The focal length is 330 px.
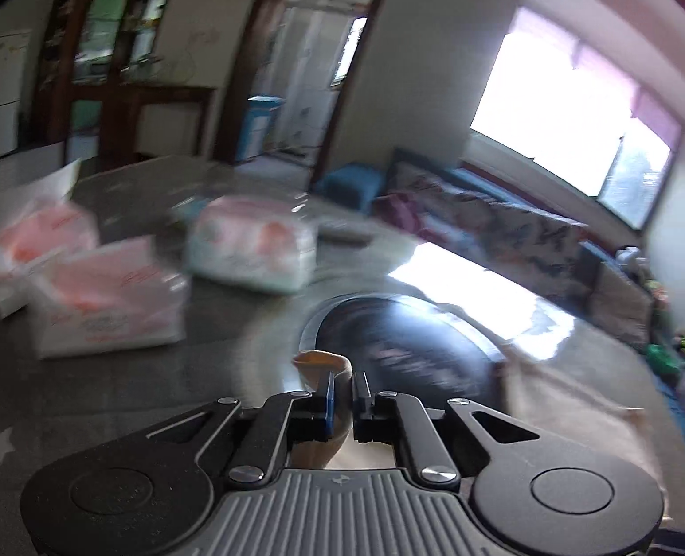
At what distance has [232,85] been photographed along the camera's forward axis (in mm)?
1928

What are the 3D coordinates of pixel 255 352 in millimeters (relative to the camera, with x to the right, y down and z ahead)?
(-71, 60, 259)

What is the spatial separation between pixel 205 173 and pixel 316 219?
267 millimetres

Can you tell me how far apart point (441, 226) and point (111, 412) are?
165.0 cm

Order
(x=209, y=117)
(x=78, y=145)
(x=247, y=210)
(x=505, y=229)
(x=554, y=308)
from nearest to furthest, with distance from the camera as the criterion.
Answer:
(x=247, y=210), (x=554, y=308), (x=505, y=229), (x=209, y=117), (x=78, y=145)

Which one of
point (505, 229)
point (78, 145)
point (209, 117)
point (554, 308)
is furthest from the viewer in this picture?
point (78, 145)

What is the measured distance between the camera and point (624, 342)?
58.57 inches

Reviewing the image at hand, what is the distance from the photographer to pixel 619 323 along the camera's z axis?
1.57 metres

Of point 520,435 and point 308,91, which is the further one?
point 308,91

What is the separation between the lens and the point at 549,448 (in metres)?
0.06

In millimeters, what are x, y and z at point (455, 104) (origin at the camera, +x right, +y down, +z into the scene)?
(671, -1052, 1711)

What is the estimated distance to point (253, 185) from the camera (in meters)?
0.59

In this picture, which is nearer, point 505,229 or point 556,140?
point 505,229

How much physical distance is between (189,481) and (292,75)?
174.71 inches

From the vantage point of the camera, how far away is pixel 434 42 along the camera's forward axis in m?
1.55

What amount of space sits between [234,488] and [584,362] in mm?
566

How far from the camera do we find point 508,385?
311 mm

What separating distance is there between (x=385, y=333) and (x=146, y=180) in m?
0.48

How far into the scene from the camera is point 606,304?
5.433ft

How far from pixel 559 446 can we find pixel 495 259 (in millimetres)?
1850

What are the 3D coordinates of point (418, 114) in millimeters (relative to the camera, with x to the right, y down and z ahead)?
(453, -990, 1788)

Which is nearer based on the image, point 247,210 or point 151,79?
point 247,210

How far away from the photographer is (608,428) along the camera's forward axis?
0.941 ft
